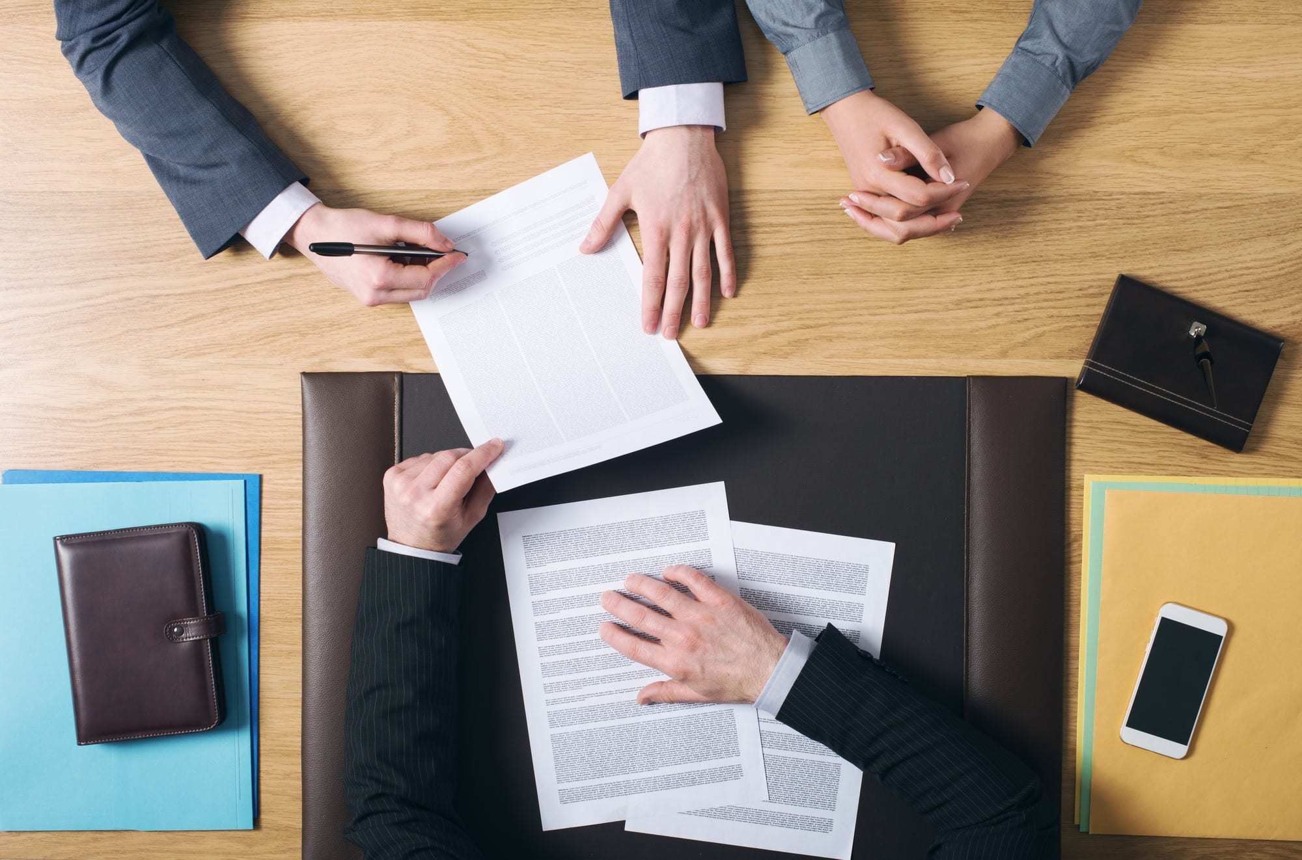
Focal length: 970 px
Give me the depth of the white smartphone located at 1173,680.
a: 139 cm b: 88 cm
b
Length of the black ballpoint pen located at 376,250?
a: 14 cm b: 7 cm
a
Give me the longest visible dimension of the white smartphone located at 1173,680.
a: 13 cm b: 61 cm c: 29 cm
a
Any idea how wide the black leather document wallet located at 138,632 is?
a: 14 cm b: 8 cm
a
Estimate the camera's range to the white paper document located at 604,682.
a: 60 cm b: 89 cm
b
